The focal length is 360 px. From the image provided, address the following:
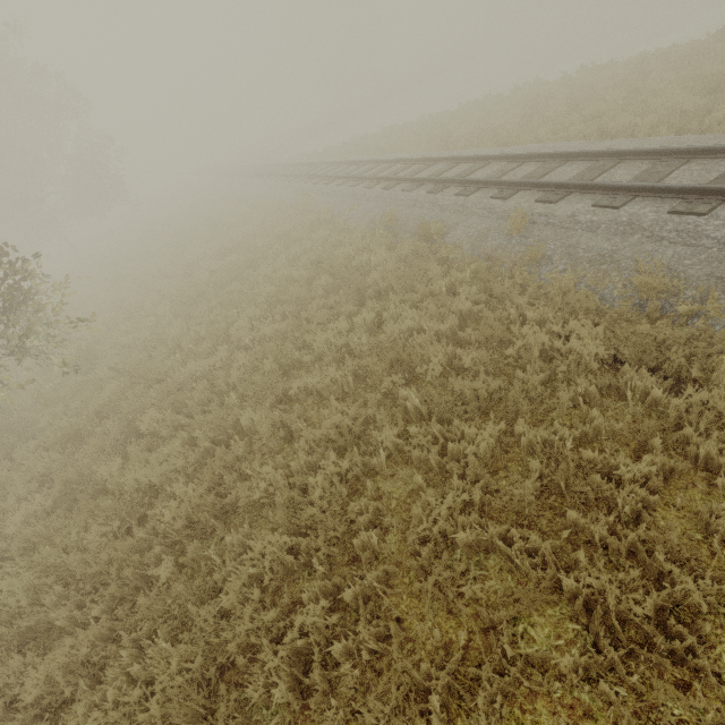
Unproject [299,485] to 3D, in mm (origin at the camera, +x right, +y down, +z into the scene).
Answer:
(-841, 1644, 4848)

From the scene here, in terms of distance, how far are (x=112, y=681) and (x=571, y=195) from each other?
996 cm

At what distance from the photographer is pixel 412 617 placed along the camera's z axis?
3.38 m

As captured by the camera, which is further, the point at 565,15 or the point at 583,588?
the point at 565,15

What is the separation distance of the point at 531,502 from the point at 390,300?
490 centimetres

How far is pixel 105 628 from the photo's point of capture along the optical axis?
4.14 m

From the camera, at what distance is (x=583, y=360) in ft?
14.6

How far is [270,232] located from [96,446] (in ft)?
31.2

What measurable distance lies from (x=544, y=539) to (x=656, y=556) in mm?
868

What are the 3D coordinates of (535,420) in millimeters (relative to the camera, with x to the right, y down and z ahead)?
(2154, 727, 4520)

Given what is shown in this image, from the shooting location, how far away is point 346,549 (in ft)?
13.5

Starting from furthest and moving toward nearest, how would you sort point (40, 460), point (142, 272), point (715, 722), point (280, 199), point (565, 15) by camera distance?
1. point (565, 15)
2. point (280, 199)
3. point (142, 272)
4. point (40, 460)
5. point (715, 722)

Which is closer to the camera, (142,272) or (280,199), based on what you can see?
(142,272)

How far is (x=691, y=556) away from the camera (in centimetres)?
291

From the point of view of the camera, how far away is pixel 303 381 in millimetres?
6148

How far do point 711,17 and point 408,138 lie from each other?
755 inches

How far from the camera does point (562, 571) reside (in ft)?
9.81

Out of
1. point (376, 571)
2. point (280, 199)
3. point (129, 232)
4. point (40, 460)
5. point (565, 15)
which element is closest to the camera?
point (376, 571)

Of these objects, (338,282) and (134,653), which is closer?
(134,653)

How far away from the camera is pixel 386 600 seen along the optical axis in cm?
336

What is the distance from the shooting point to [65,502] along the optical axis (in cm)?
615
